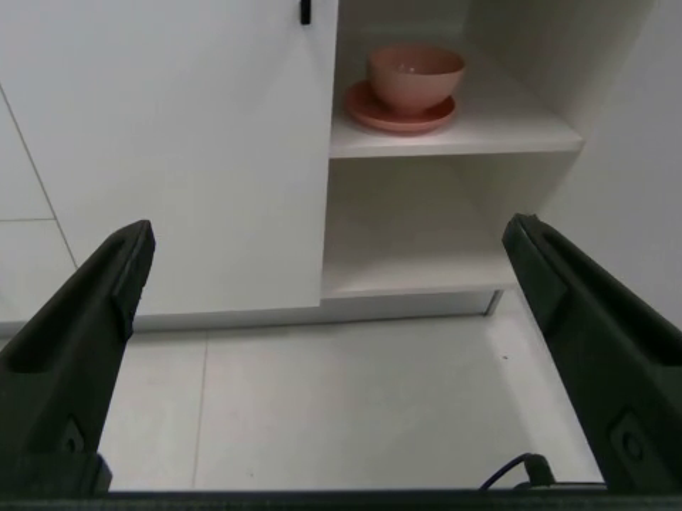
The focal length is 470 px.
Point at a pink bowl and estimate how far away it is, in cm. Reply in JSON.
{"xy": [422, 90], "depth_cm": 64.8}
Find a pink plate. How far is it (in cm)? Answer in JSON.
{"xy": [365, 108], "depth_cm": 68.8}
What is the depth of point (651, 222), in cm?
57.0
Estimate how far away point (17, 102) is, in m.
0.54
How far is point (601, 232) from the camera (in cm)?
64.4
